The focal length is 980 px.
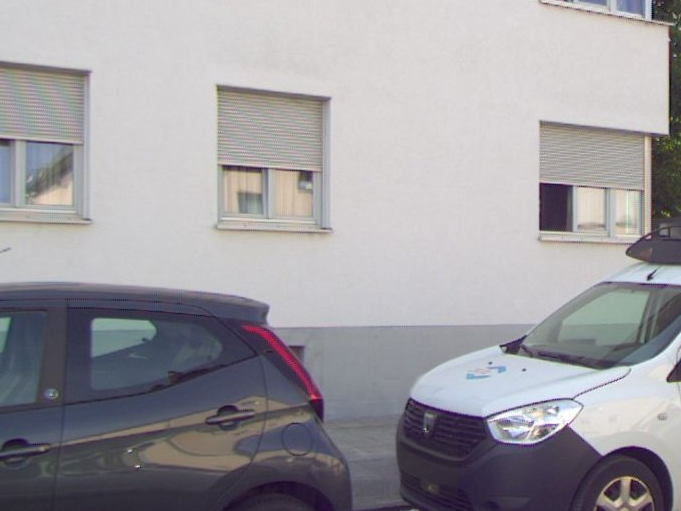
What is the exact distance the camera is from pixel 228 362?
4.45m

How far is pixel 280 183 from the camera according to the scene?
10.8 metres

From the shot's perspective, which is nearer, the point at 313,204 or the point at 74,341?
the point at 74,341

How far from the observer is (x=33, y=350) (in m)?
4.13

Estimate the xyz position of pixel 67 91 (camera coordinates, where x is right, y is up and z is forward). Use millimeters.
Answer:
(-2498, 1472, 9793)

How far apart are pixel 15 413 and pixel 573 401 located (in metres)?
2.73

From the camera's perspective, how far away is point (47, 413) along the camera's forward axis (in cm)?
405

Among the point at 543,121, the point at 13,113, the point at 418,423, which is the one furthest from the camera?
the point at 543,121

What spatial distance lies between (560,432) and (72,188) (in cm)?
611

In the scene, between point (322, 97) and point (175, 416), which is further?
point (322, 97)

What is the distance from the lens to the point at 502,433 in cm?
520

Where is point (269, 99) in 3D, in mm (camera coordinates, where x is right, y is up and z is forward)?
(-702, 1549, 10508)

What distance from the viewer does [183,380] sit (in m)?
4.25

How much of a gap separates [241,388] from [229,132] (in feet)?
20.6

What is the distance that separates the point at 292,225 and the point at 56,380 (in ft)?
20.8

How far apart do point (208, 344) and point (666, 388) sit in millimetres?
2532

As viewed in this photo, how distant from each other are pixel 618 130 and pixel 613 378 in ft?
24.6

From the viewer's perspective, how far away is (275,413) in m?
4.46

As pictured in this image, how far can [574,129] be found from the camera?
1189 centimetres

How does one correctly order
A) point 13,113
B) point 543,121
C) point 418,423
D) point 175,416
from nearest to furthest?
point 175,416 < point 418,423 < point 13,113 < point 543,121

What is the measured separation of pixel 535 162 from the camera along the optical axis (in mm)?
11741

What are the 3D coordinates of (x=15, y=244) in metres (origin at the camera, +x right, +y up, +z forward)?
(-2.88, 0.08, 9.49)

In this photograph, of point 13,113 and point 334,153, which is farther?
point 334,153
